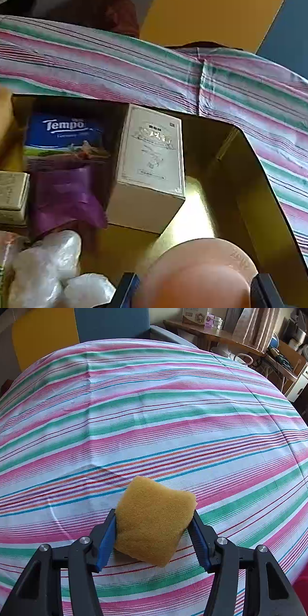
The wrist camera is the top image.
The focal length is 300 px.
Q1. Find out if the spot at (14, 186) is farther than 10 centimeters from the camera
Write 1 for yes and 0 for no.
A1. 1

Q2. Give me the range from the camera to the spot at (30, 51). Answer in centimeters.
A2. 38.6 centimeters

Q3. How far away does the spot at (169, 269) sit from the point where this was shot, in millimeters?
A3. 104 millimeters

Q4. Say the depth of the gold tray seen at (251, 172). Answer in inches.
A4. 11.0 inches

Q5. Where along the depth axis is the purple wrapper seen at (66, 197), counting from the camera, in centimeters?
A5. 20.1 centimeters

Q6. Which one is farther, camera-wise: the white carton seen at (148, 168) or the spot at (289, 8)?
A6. the spot at (289, 8)

